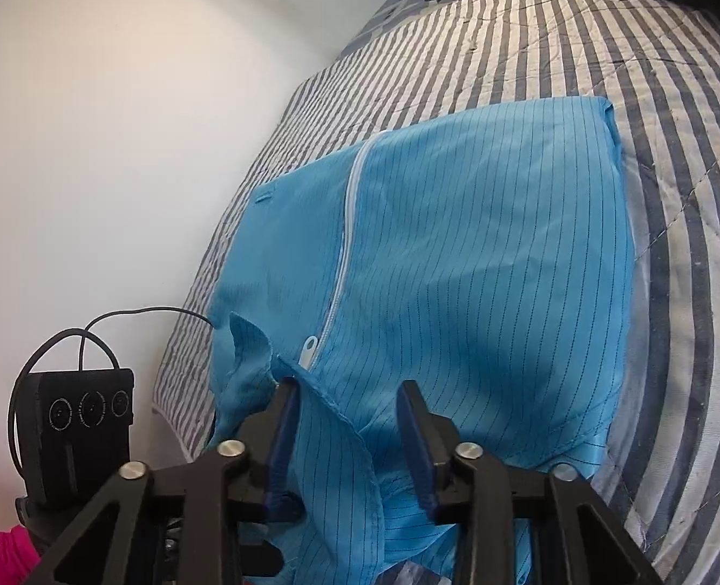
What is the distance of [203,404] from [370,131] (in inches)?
13.09

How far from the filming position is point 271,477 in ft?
0.23

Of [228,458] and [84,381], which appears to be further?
[84,381]

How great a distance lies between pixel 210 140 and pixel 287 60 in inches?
10.74

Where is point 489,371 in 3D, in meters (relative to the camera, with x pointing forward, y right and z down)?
(0.115, 0.048, 0.029)

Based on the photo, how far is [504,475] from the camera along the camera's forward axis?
0.07 metres

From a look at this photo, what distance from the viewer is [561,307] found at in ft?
0.33

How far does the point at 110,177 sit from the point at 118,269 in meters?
0.16

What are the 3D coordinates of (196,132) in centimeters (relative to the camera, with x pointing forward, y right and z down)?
(50.4, -29.2, -29.4)

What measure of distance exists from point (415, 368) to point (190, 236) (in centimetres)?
52.0

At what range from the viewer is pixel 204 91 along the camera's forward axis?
0.50 meters

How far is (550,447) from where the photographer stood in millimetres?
90

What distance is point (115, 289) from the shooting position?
1.454ft

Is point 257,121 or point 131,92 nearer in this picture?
point 131,92

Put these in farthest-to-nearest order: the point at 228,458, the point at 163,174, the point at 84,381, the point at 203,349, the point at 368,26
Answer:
the point at 368,26 → the point at 163,174 → the point at 203,349 → the point at 84,381 → the point at 228,458

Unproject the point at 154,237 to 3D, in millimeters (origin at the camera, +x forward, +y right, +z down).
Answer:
(483, -345, -96)

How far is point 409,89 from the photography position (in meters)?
0.31

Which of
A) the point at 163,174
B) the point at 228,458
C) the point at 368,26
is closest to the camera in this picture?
the point at 228,458

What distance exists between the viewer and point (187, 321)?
17.87 inches

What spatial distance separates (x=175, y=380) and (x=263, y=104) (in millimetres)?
540

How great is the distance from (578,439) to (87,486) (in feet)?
0.76

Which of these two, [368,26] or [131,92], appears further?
[368,26]

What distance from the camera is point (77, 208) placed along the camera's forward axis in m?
0.38
